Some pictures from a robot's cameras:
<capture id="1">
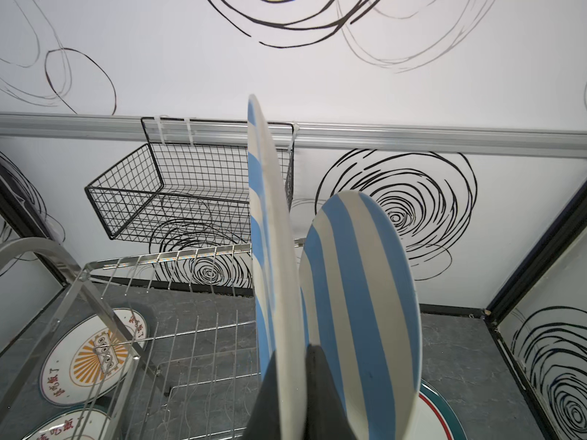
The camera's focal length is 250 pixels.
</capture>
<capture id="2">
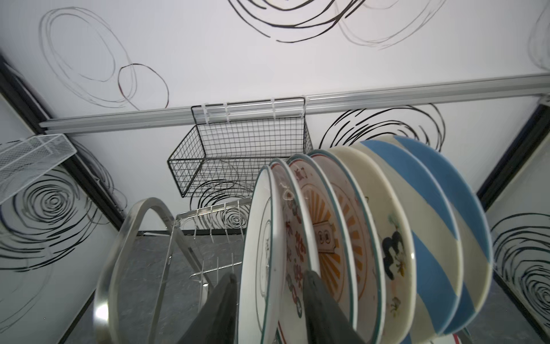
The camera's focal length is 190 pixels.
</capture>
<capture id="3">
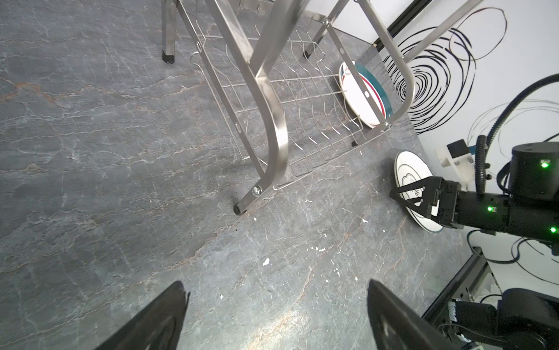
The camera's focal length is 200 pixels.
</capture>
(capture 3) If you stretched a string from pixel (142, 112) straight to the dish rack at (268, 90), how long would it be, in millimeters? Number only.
188
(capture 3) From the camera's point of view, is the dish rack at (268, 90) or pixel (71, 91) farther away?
pixel (71, 91)
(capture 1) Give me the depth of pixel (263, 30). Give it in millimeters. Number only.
356
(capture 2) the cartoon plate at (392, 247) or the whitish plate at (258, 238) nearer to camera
cartoon plate
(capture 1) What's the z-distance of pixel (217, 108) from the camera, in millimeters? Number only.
427
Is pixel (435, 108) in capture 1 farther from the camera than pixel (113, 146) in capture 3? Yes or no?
yes
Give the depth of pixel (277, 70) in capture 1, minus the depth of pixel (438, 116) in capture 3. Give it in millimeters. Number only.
-257
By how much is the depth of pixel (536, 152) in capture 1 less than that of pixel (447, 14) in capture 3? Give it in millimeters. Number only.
210
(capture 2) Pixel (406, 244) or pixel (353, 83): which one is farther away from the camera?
pixel (353, 83)
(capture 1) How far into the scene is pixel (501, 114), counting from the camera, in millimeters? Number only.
382
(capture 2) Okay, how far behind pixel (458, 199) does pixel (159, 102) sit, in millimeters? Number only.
331
